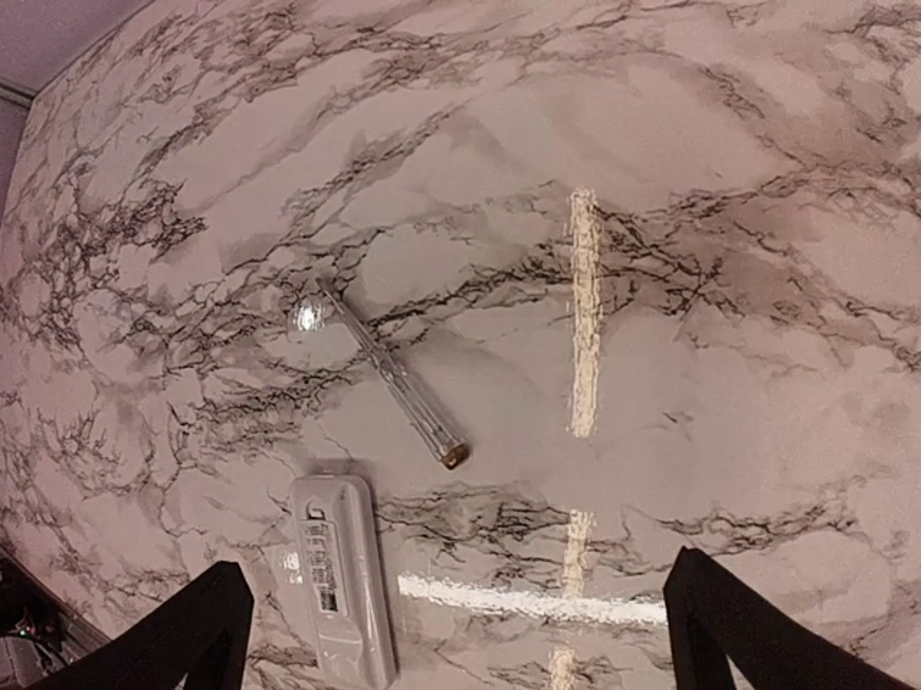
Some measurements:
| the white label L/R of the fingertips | left |
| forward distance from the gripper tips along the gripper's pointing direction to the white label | 99 millimetres |
